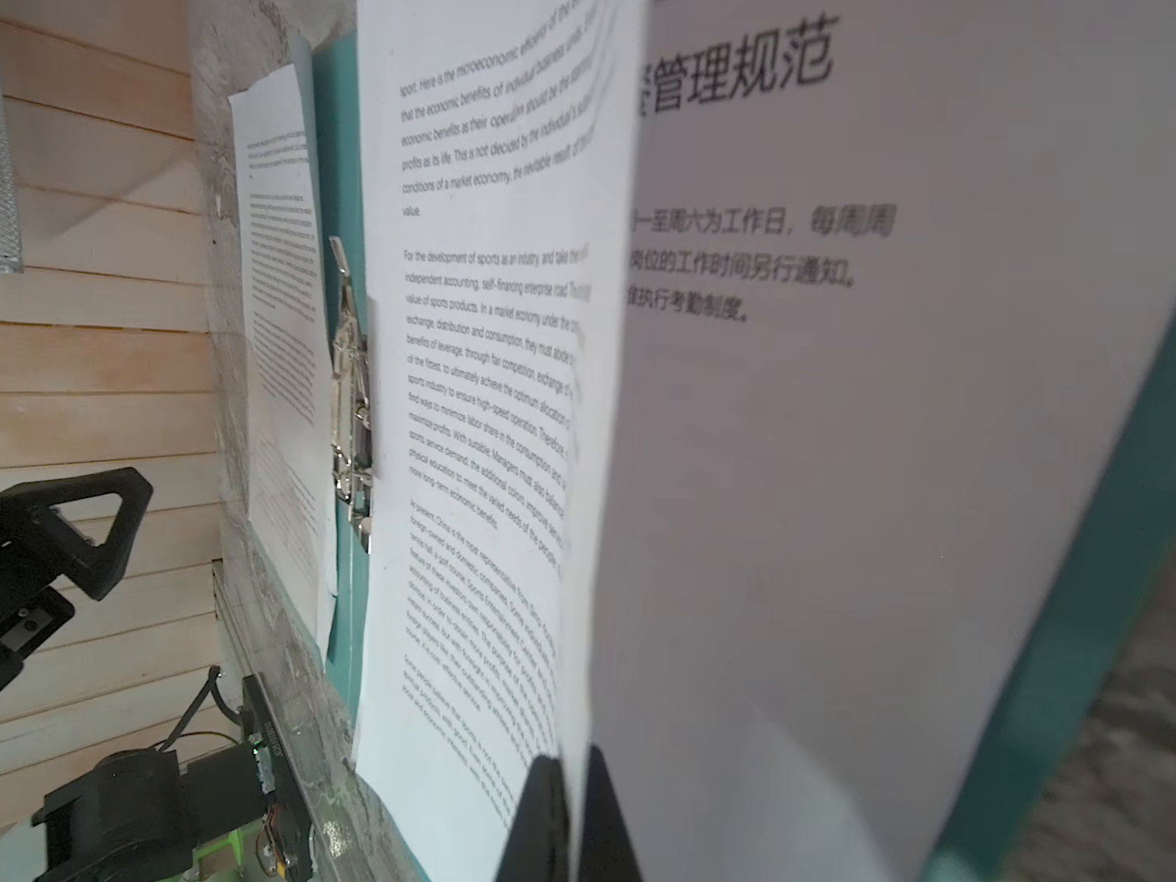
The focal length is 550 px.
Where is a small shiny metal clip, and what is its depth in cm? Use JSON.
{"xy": [349, 347], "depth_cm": 20.2}
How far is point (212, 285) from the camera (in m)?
0.517
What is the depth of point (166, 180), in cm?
56.9
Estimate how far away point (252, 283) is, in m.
0.388
